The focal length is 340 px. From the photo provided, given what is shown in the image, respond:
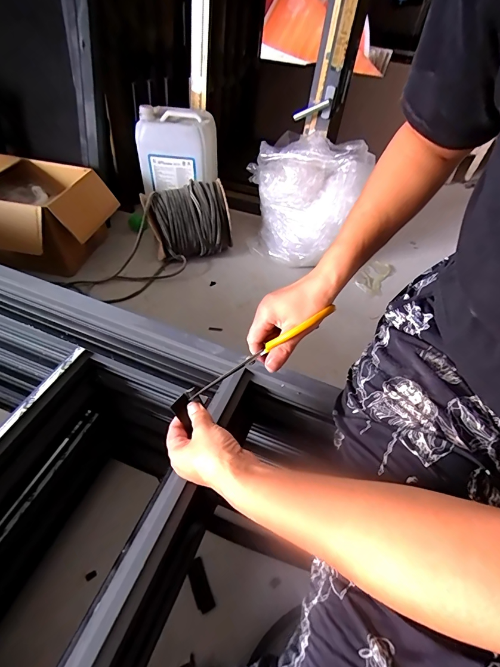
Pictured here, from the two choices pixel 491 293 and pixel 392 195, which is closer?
pixel 491 293

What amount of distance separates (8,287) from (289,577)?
30.35 inches

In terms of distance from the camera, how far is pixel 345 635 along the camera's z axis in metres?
0.224

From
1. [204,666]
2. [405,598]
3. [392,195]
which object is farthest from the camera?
[204,666]

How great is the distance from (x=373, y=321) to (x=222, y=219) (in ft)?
2.132

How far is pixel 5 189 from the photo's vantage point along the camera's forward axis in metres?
1.164

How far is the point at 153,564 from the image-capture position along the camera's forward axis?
0.357m

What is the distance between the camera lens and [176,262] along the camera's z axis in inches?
51.58

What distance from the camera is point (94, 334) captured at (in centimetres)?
60.1

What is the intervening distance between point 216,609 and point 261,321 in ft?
1.877

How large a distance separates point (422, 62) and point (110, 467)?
841 millimetres

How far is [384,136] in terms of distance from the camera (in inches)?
79.29

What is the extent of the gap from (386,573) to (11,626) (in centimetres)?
72.9

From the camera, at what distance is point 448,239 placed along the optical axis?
45.26 inches

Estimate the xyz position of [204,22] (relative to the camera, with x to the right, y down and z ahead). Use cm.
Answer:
(-16.3, -112.4, 122.3)

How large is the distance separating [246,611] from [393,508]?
58.9cm

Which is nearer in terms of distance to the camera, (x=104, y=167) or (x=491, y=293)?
(x=491, y=293)

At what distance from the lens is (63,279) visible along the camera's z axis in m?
1.203

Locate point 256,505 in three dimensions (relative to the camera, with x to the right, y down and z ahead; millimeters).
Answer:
(5, 135, 266)

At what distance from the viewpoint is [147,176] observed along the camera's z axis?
4.370ft

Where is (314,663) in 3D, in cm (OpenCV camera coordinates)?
(4.3, 22.3, 22.9)

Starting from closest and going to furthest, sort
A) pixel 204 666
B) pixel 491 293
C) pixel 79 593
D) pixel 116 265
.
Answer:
pixel 491 293
pixel 204 666
pixel 79 593
pixel 116 265

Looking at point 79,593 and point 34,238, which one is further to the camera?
point 34,238
